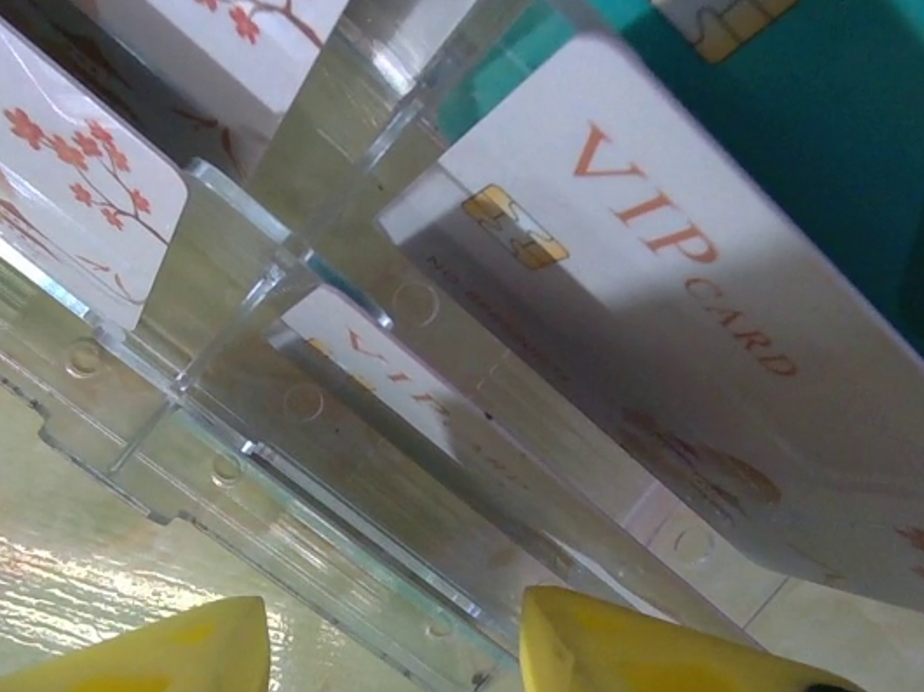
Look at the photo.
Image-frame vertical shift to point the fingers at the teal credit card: Up.
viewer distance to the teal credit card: 2.2 inches.
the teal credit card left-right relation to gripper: Right.
